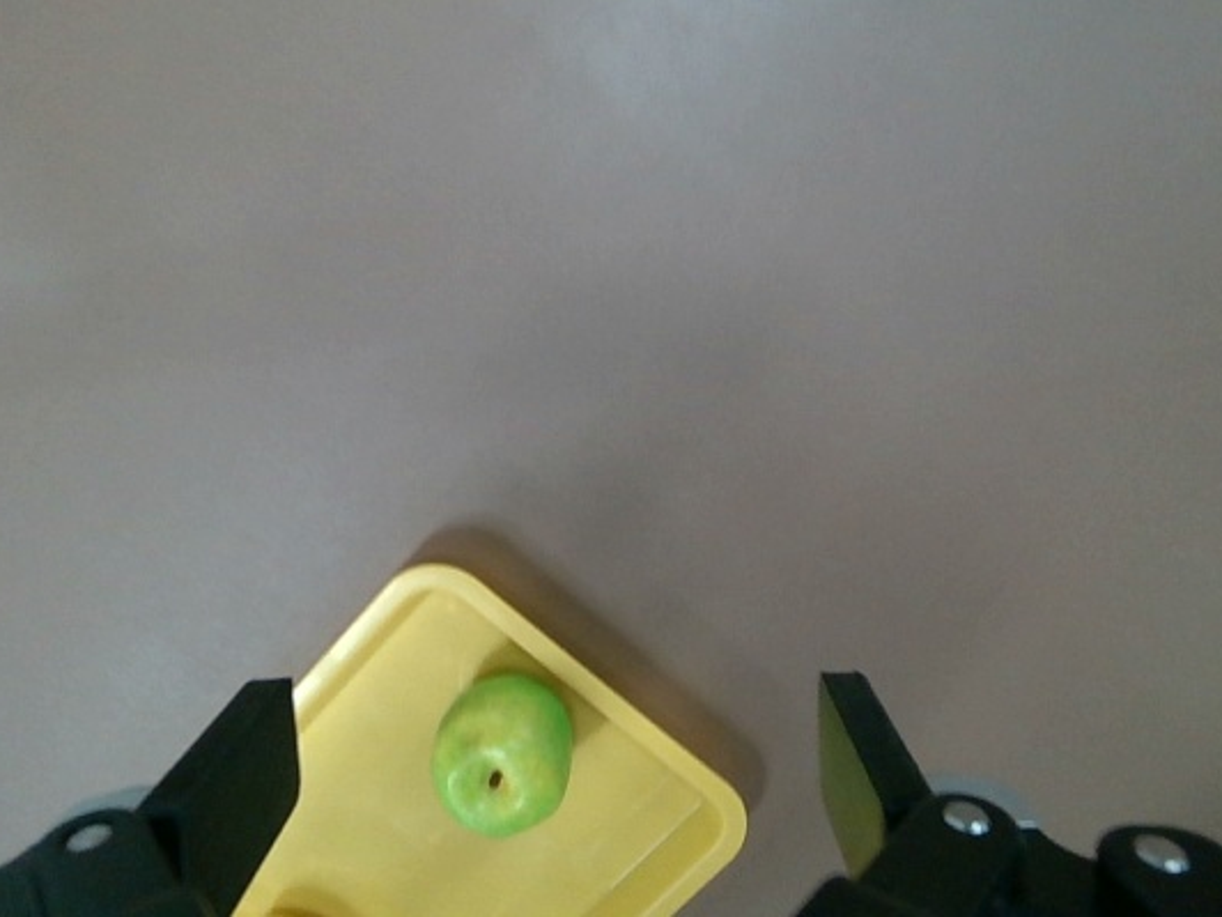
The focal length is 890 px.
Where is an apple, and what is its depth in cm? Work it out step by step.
Location: (504, 757)
Edge pixels: (437, 731), (568, 775)
Span in pixels = sqrt((568 - 437)**2 + (775 - 731)**2) = 138 px
Physical span ~ 7.5 cm
Depth = focal length * physical span / span in pixels = 890 * 7.5 / 138 = 48.4 cm
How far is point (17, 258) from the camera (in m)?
0.492
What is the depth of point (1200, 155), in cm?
46.9
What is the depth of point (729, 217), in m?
0.481
